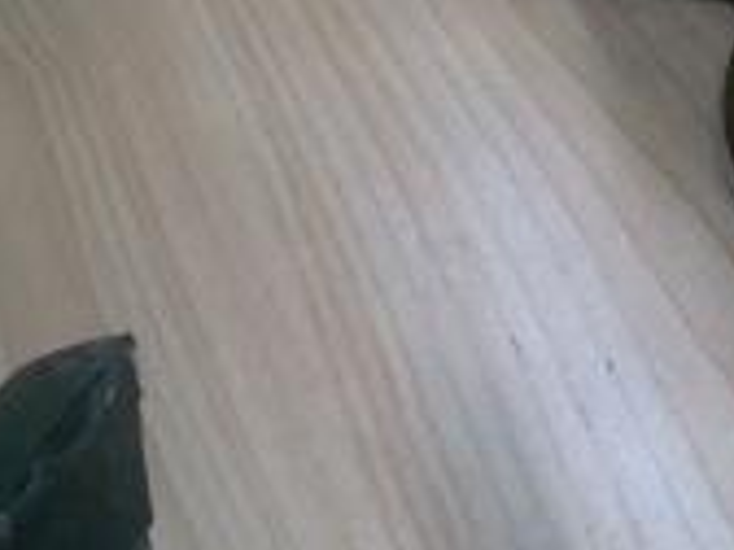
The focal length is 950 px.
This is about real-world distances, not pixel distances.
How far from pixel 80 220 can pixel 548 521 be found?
114 mm

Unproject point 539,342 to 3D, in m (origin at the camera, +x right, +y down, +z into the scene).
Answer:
(0.033, 0.013, 0.177)

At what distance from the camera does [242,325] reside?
7.29 inches

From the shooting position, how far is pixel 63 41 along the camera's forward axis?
0.23 metres

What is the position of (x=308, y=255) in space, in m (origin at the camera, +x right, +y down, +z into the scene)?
(-0.012, -0.004, 0.192)

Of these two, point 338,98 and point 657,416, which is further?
point 338,98

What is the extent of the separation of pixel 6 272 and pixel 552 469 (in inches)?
4.58

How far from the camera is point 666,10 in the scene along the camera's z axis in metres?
0.22

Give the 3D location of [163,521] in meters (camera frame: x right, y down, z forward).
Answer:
(-0.036, 0.044, 0.167)

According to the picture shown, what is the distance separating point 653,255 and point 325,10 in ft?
0.32

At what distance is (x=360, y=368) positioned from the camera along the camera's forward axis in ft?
0.58

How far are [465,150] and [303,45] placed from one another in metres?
0.05

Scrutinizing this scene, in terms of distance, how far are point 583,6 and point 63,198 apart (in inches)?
4.83

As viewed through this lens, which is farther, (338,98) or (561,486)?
(338,98)

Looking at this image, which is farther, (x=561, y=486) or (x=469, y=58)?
(x=469, y=58)

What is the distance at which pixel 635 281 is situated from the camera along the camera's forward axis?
0.597 ft

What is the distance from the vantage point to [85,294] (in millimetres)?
192

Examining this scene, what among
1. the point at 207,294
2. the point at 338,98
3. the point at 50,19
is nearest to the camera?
the point at 207,294

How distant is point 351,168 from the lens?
0.20 m

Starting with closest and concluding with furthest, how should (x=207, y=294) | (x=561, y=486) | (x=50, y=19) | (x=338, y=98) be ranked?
(x=561, y=486) → (x=207, y=294) → (x=338, y=98) → (x=50, y=19)

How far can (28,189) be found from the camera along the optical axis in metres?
0.21

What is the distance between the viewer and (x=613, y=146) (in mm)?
198

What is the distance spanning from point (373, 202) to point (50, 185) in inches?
2.76
